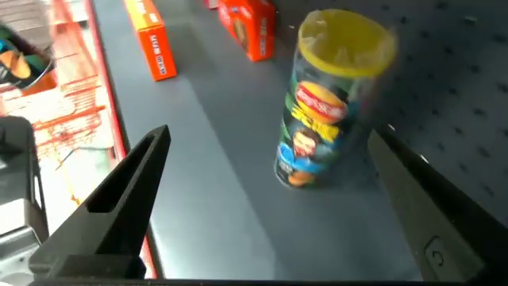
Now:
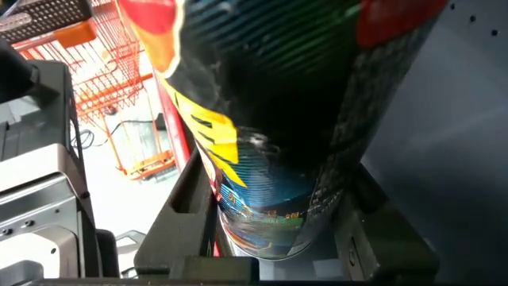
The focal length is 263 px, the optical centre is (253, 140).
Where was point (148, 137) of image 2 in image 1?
[103, 164]
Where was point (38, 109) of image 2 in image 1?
[4, 165]
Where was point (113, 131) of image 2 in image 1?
[66, 157]
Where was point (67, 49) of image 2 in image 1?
[26, 97]
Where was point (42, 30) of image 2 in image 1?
[2, 81]
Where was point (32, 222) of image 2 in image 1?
[1, 272]
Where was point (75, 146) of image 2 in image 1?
[38, 198]
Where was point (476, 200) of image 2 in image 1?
[317, 248]
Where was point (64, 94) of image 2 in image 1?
[28, 151]
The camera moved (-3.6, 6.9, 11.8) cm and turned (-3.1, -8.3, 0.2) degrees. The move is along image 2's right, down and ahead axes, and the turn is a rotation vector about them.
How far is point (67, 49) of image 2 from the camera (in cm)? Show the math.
Match in image 1: (26, 97)
Lens distortion: small
Corrected for the turn = (26, 97) rotated by (3.1, 8.3, -0.2) degrees = (84, 88)
Parallax in y = 88 - 49 = 39 px
Pixels from centre = 88 - 140 = -52 px
Depth = (focal length * move down - pixels from centre * move ahead) / parallax = (263 * 6.9 - (-52) * 11.8) / 39 = (1814.7 - (-613.6)) / 39 = 2428.3 / 39 = 62.3 cm
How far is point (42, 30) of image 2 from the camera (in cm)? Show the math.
Match in image 1: (2, 81)
Lens distortion: small
Corrected for the turn = (2, 81) rotated by (3.1, 8.3, -0.2) degrees = (64, 74)
Parallax in y = 74 - 30 = 44 px
Pixels from centre = 74 - 140 = -66 px
Depth = (focal length * move down - pixels from centre * move ahead) / parallax = (263 * 6.9 - (-66) * 11.8) / 44 = (1814.7 - (-778.8)) / 44 = 2593.5 / 44 = 58.9 cm
